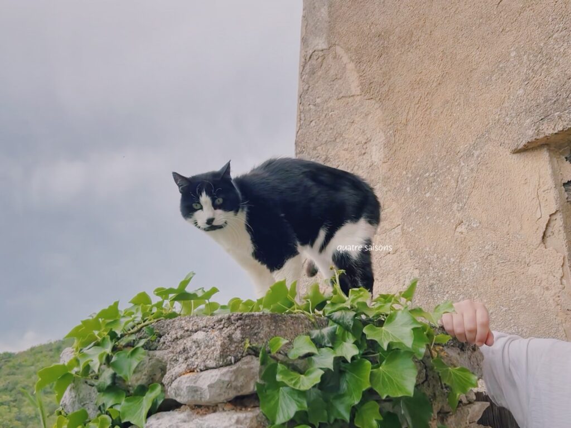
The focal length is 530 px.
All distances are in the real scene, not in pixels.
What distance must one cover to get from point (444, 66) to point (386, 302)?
100 centimetres

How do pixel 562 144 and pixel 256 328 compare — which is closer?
pixel 256 328

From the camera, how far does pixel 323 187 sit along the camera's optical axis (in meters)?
1.24

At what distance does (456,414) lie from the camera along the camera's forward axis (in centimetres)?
80

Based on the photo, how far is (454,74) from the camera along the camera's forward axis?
59.6 inches

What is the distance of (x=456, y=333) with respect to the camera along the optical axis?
0.83 meters

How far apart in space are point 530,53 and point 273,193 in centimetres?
79

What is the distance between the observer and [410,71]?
1.58 metres

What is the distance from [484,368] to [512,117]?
2.41 feet

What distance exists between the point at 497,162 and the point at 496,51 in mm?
314

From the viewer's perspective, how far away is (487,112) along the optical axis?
145 centimetres

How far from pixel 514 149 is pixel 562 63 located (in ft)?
0.79

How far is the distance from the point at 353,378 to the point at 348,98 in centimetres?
116

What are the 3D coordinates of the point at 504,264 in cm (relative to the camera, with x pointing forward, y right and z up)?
(137, 57, -13)

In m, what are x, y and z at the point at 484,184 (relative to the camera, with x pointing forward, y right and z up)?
(1.43, 0.54, 0.08)

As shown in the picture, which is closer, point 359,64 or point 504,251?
point 504,251

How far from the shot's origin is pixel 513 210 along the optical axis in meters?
1.39

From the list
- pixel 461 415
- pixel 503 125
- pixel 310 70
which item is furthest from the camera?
pixel 310 70

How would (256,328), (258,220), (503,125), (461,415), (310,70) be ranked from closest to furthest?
(256,328)
(461,415)
(258,220)
(503,125)
(310,70)

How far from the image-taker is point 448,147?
1500 mm

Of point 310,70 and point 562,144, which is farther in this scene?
point 310,70

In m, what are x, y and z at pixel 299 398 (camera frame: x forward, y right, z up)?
(0.59, 0.02, -0.21)

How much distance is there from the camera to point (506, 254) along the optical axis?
138 cm
